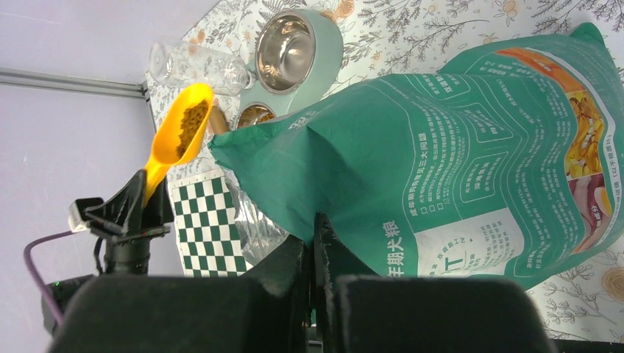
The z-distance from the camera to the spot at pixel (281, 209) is 12.5 cm.
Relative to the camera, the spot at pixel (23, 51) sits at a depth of 67.8 cm.
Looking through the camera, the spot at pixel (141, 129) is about 95.5 cm away.
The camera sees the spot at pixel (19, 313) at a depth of 65.6 cm.
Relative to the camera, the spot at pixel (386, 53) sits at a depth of 47.5 cm.
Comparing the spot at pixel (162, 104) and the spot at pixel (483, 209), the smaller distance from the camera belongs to the spot at pixel (483, 209).
